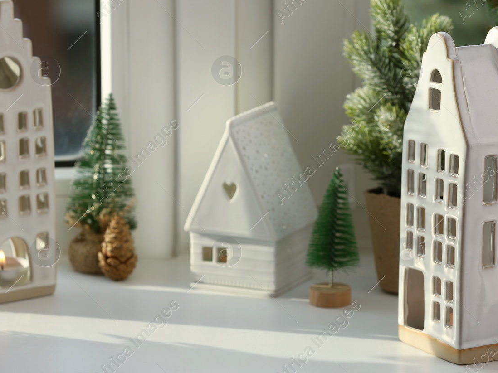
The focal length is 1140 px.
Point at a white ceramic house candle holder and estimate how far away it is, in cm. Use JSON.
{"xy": [465, 204], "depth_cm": 72.3}
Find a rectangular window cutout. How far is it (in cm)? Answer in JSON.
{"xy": [490, 178], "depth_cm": 75.6}
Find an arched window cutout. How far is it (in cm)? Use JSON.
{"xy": [12, 264], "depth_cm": 87.2}
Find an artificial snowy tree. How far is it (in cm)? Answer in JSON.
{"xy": [386, 113], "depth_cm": 86.4}
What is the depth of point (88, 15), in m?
0.984
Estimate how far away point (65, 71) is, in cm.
98.8
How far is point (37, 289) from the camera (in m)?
0.862
